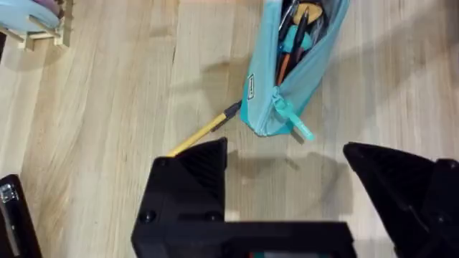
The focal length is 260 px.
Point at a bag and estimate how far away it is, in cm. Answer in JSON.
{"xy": [297, 68], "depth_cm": 29.1}
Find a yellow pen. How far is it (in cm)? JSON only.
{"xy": [204, 129], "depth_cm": 38.0}
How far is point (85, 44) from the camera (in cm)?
44.3
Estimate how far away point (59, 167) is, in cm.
40.7
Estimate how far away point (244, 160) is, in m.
0.37
